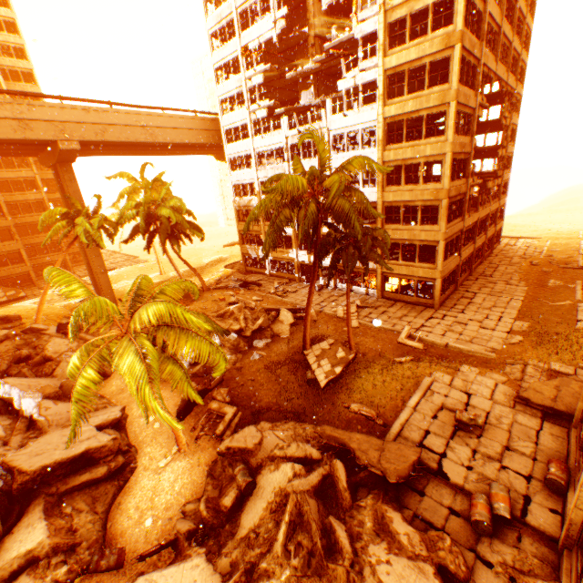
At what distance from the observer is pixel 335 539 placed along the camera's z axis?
7.97 m

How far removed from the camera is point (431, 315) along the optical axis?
2309 cm

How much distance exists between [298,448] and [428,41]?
24733 millimetres

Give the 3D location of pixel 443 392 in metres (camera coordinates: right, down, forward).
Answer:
(7.23, 4.80, 13.89)

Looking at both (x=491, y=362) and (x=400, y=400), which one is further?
(x=491, y=362)

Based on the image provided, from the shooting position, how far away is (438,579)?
7.08m

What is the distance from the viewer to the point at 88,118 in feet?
89.2

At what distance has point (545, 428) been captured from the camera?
11.5m

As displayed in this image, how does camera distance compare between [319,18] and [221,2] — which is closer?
[319,18]

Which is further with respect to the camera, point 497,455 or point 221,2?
point 221,2

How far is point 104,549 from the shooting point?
9.52 m

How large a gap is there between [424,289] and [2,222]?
162ft

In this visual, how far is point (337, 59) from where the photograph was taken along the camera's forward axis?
25719mm

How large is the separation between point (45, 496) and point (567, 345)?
80.5 feet

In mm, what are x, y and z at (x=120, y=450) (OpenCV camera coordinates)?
(-7297, 6791, 12453)

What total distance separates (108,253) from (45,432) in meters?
56.2

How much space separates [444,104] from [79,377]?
79.7 ft

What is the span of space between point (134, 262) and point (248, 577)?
51473mm

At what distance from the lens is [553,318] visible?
20.8m

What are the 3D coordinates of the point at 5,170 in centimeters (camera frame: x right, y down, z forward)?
(-3885, -1637, 3953)

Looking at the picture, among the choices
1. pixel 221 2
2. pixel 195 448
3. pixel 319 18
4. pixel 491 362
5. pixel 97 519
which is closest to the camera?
pixel 97 519

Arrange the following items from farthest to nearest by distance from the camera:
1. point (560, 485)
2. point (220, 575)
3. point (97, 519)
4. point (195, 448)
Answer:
point (195, 448)
point (97, 519)
point (560, 485)
point (220, 575)

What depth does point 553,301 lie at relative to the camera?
74.8ft
